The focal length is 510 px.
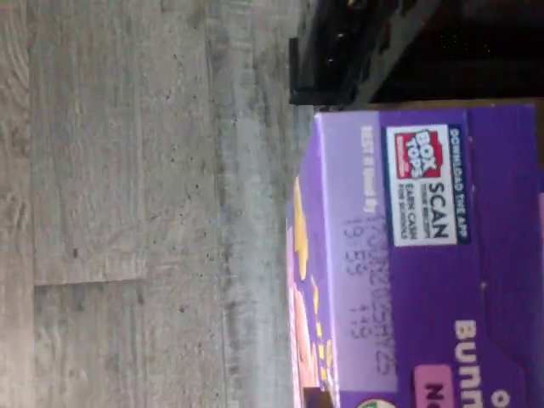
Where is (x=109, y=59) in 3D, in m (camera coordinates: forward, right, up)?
(0.415, -0.137, 0.123)

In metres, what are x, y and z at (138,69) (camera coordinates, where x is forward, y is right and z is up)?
(0.416, -0.114, 0.116)

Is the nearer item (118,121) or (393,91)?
(393,91)

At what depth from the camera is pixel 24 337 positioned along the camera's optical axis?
390 millimetres

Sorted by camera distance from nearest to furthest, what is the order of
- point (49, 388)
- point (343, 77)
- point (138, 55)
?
point (343, 77)
point (49, 388)
point (138, 55)

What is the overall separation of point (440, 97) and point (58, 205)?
0.294 metres

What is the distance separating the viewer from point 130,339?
15.55 inches

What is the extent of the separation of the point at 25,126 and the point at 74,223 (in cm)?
8.6

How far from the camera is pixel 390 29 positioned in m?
0.215

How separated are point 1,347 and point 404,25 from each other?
36.4 centimetres

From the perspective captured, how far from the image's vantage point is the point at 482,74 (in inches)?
12.00

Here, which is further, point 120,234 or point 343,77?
point 120,234

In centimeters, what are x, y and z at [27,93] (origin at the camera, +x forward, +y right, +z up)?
(40.9, -19.9, 9.5)

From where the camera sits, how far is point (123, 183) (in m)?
0.406

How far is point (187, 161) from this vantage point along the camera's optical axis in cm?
41.2

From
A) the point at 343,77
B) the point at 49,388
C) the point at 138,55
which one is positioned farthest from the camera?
the point at 138,55

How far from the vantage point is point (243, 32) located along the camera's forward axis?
0.425 meters

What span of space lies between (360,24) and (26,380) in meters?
0.344

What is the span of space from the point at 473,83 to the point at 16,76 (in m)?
0.342

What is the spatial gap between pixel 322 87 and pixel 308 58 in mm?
51

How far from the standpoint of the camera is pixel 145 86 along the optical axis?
0.415m

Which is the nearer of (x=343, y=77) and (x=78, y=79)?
(x=343, y=77)

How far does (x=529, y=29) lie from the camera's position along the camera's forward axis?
298mm
